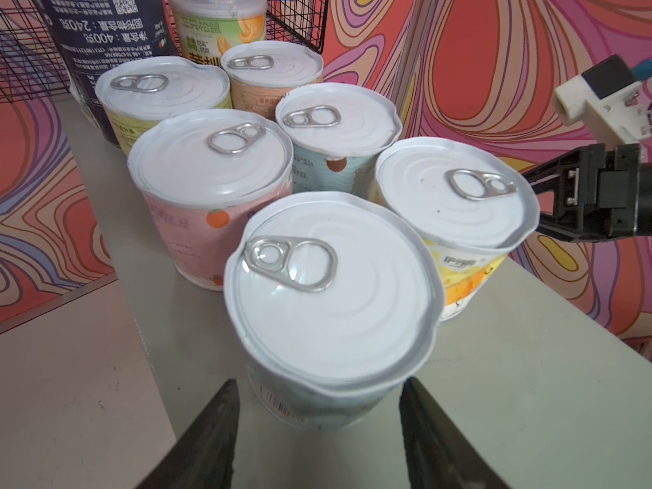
Need the farther of point (10, 468) and point (549, 72) from the camera.
=> point (549, 72)
How long would a straight line from point (370, 399) to point (159, 311) be?
=> 12.0 cm
Range to point (193, 113)?
=> 14.7 cm
camera to point (159, 311) longer than camera to point (370, 399)?
=> yes
Guess how far point (248, 435) is from the lens.
=> 11.6 cm
what depth is point (619, 452) at
=> 12.6 cm
